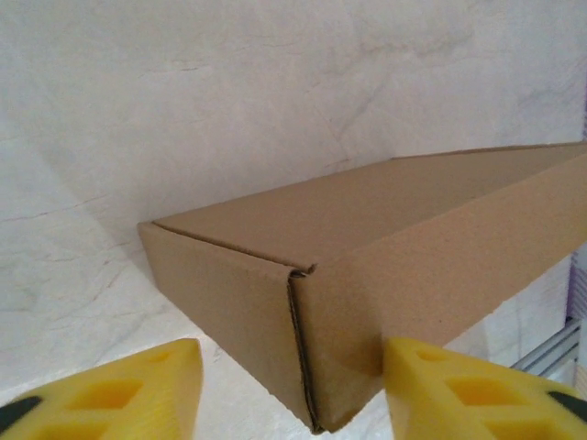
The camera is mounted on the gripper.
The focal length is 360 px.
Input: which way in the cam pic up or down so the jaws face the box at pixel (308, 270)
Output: up
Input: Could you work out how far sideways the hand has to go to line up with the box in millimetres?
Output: right 4
